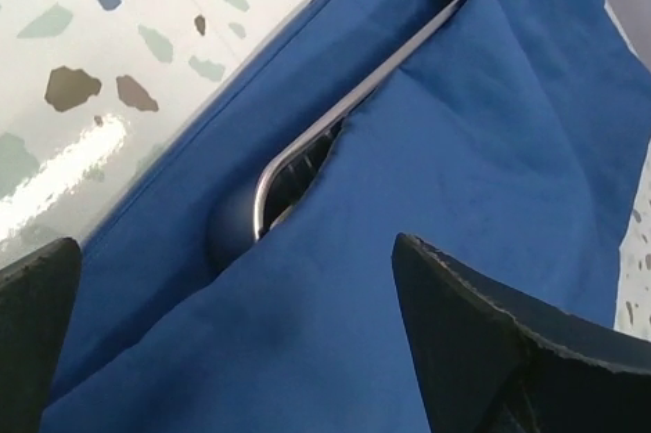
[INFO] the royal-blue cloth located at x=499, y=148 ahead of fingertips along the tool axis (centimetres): 13
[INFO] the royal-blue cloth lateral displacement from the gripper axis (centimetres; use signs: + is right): 15
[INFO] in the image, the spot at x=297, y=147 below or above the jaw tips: above
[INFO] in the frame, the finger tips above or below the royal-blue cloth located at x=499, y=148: below
